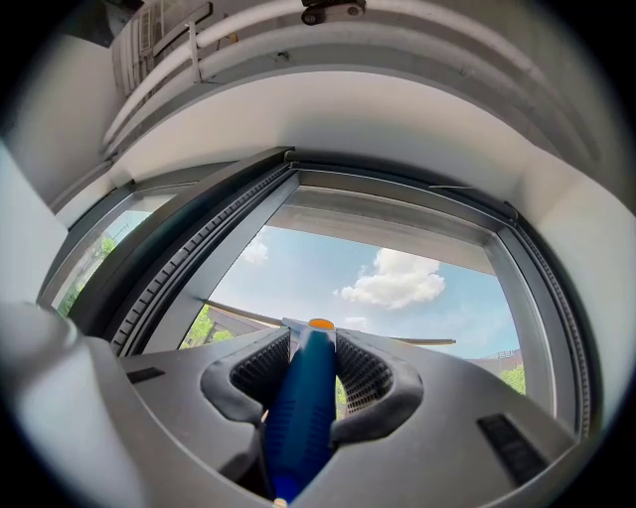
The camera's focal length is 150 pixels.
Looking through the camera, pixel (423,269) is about 36.1 cm away.
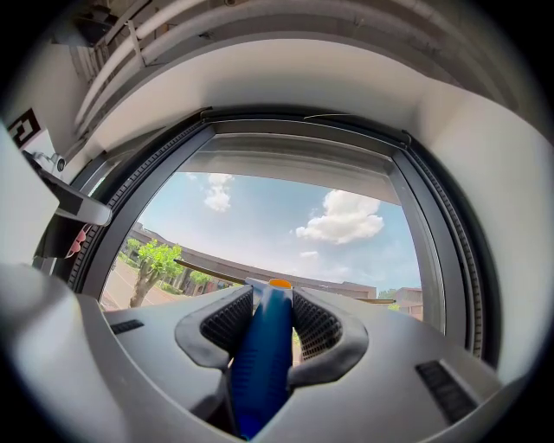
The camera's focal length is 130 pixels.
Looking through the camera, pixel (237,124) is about 42.7 cm away.
